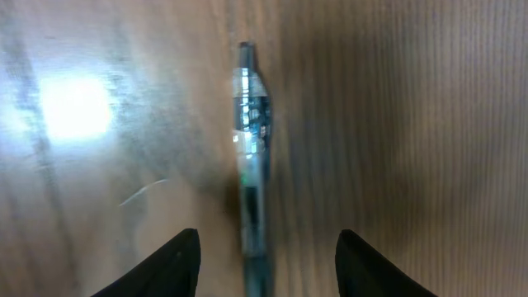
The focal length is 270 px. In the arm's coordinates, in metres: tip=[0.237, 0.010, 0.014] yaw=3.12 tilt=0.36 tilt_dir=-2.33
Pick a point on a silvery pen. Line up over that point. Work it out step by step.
Silvery pen: at (250, 157)
Where the gripper would land: (251, 217)
Offset right in the image ≈ -0.001 m
Offset up in the image ≈ 0.027 m
Image right, in the arm's axes = (cos(yaw), sin(yaw)) = (cos(3.12), sin(3.12)) = (-1.000, 0.022)
Image up, in the arm's axes = (-sin(yaw), cos(yaw)) = (-0.022, -1.000)
Move = offset right * image right + offset up * image up = -0.001 * (-1.000, 0.022) + 0.027 * (-0.022, -1.000) = (0.000, -0.027) m
Goal = tip + move = (0.237, 0.010) + (0.000, -0.027) = (0.237, -0.017) m
Distance to move = sqrt(0.000^2 + (-0.027)^2) = 0.027 m
Lined up already (within 0.02 m)? 0.027 >= 0.02, so no
